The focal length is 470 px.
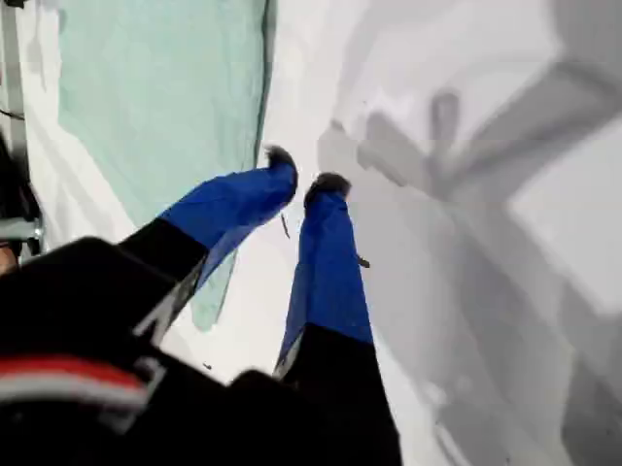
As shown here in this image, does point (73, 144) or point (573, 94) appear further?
point (73, 144)

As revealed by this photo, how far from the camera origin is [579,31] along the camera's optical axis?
0.14 m

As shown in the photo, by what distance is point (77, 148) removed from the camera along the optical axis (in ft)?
1.55

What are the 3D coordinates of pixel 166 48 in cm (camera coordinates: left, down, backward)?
(8.7, -11.4, -29.4)

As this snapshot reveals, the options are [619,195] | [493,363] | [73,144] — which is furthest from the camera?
[73,144]

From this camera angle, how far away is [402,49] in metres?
0.18

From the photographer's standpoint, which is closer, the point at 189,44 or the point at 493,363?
the point at 493,363

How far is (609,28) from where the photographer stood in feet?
0.43

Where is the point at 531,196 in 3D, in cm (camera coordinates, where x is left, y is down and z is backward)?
(-7.2, -1.2, -15.4)

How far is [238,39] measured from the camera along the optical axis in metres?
0.24

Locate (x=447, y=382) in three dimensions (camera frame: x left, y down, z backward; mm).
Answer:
(-55, 59, -190)

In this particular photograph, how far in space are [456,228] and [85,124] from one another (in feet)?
1.23

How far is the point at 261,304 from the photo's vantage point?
0.932 ft

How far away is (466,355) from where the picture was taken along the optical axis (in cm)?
18.3

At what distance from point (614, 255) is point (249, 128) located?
0.18 meters

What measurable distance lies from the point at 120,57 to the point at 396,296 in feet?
0.90

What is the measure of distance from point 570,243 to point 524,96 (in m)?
0.05

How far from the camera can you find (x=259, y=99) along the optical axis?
9.61 inches

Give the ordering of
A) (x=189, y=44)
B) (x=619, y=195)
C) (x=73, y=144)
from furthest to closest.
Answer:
1. (x=73, y=144)
2. (x=189, y=44)
3. (x=619, y=195)

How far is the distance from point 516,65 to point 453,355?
107 millimetres

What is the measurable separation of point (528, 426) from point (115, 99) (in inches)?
13.75

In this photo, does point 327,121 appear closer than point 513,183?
No

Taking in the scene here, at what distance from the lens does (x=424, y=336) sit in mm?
195
